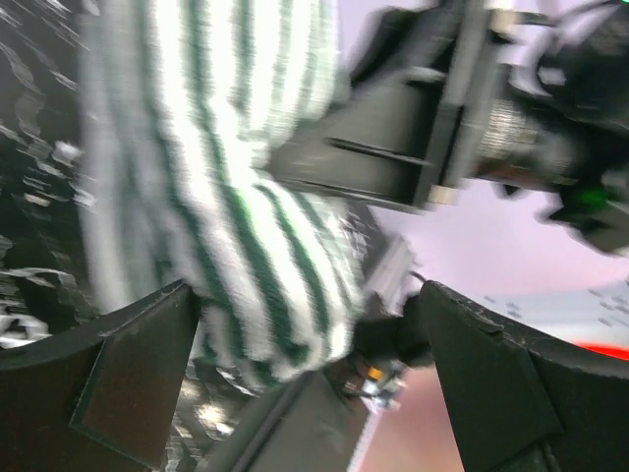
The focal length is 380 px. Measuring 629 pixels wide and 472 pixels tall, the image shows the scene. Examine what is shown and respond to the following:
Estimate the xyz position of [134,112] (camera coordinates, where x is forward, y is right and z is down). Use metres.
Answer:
(0.127, -0.061, -0.042)

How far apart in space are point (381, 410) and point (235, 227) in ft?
1.654

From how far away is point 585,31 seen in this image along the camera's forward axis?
199 millimetres

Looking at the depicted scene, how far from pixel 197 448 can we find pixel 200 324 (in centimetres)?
23.9

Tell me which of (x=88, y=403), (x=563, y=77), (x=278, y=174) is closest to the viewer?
(x=88, y=403)

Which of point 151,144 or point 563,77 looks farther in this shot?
point 563,77

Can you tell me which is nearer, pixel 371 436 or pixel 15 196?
pixel 15 196

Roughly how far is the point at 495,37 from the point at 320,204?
0.108 meters

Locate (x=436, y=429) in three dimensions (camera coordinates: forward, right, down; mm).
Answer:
(660, 210, 329)

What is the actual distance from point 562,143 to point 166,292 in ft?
0.744

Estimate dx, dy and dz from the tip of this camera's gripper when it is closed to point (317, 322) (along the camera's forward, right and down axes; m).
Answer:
(0.009, 0.003, 0.015)

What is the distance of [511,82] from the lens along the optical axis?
0.204 m

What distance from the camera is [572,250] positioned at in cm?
68.2

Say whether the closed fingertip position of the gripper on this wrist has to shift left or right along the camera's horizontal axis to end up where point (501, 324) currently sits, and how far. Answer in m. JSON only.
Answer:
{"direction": "right", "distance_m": 0.049}

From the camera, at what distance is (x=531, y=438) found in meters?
0.075

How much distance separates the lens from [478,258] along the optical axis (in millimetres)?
766

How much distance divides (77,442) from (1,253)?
0.857ft

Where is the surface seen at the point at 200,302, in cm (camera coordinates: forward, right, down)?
(14.4, -4.3, 2.4)

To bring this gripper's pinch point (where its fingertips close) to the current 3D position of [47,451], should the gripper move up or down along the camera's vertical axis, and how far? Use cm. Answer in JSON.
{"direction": "down", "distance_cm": 1.8}

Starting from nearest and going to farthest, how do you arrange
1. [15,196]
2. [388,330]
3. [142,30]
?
[142,30] → [15,196] → [388,330]

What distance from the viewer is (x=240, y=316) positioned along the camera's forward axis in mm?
143

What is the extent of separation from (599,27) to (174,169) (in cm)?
21.7

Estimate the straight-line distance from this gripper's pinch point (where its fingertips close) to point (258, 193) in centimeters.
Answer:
4.2

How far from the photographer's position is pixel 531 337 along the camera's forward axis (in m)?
0.089

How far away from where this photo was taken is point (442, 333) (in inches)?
5.00

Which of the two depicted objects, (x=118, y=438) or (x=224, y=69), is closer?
(x=118, y=438)

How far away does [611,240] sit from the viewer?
0.246 metres
